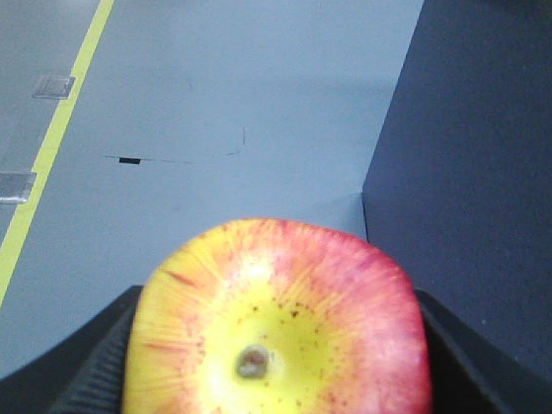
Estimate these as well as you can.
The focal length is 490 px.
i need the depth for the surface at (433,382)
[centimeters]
10.4
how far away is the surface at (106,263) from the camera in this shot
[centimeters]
130.4
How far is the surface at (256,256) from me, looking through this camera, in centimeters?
11.2
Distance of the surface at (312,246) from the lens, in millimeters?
113
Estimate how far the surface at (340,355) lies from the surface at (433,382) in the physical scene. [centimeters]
2.1
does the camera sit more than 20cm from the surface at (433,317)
nope
